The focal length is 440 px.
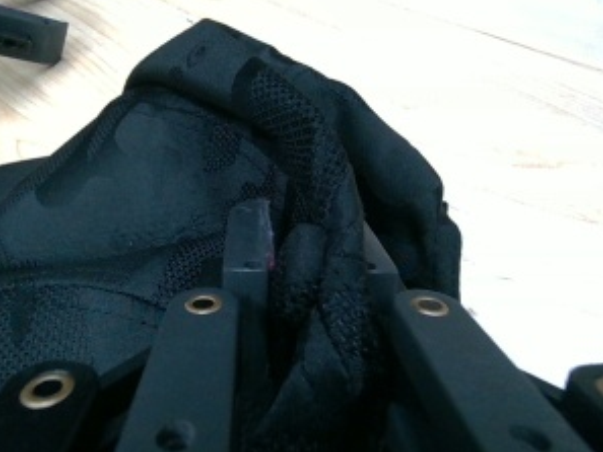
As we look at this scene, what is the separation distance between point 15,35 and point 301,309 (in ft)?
0.69

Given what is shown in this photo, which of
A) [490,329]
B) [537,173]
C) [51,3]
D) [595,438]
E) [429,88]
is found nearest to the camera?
[595,438]

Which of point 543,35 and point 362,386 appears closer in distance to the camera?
point 362,386

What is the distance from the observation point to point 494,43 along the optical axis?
7.71 inches

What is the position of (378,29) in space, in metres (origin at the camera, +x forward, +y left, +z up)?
(0.208, -0.035, 0.092)

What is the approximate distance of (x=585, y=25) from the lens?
0.19 meters

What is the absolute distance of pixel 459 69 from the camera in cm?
19.1

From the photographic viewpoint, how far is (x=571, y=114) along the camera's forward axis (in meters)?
0.18

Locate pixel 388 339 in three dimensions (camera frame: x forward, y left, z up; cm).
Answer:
(7.5, -1.4, -1.9)

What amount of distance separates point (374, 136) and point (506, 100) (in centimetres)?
10.0

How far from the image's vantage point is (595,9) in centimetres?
19.6

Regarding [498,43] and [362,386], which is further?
[498,43]

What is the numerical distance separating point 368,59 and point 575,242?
0.361 feet

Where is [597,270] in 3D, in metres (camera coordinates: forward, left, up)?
(0.149, -0.093, -0.014)

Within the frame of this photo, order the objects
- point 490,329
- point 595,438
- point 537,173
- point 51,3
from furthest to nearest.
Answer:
point 51,3
point 537,173
point 490,329
point 595,438

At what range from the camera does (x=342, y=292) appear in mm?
78

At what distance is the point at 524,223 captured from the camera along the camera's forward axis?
0.519 ft

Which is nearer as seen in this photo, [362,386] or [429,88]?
[362,386]

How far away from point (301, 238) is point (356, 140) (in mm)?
35

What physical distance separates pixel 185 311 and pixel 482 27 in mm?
192

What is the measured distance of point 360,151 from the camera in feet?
0.36

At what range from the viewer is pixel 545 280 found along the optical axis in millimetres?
149
